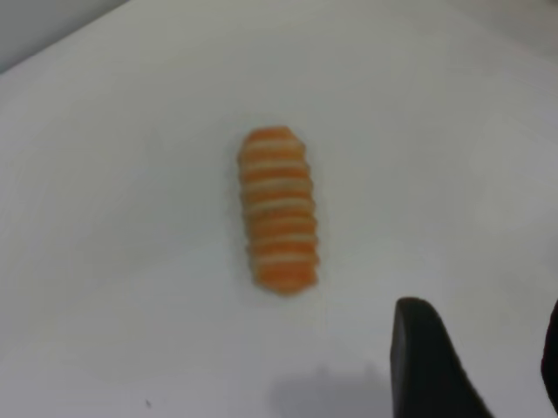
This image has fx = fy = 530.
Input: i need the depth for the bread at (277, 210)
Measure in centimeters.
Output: Approx. 44.4 cm.
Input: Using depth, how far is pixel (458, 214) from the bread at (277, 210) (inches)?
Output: Approx. 6.3 in.
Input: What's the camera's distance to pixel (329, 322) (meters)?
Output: Approx. 0.456 m.
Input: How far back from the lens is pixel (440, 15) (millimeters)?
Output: Approx. 541 mm.
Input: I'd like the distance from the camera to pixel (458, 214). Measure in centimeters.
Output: Approx. 47.2 cm.
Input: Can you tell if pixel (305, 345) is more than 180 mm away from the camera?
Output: Yes.
